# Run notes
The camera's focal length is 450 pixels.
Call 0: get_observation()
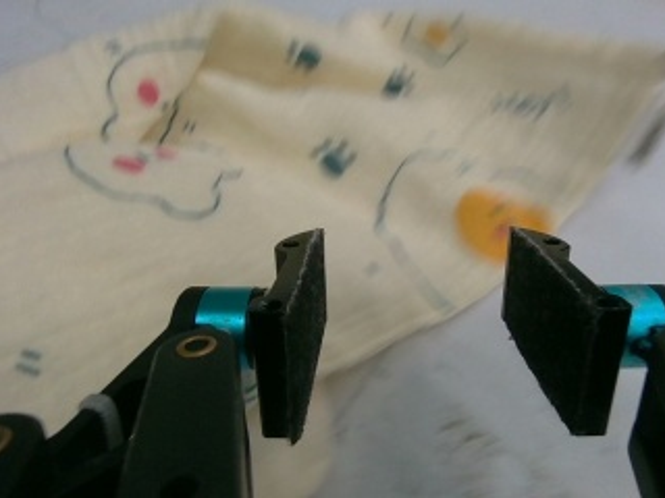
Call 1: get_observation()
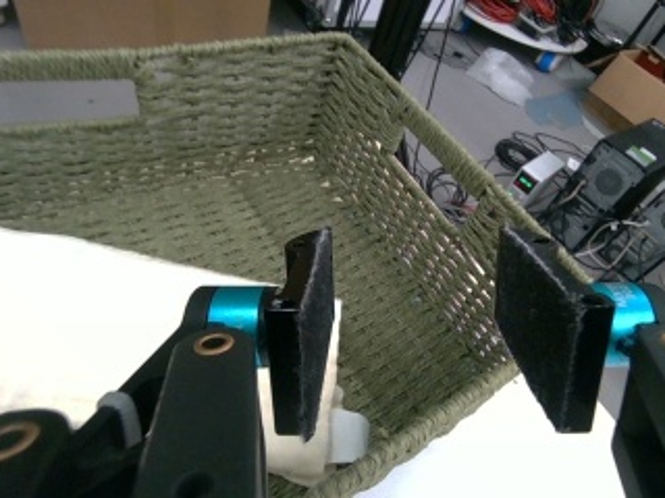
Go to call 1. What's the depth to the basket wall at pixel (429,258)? 31.8 centimeters
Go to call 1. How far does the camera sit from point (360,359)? 29.1 centimeters
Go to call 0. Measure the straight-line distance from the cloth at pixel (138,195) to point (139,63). 7.6 centimeters
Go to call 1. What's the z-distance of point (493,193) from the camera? 25.2 centimeters
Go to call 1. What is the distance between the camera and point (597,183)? 130.7 centimeters
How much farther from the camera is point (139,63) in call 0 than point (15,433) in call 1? 16.1 centimeters
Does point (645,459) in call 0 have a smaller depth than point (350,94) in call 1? yes
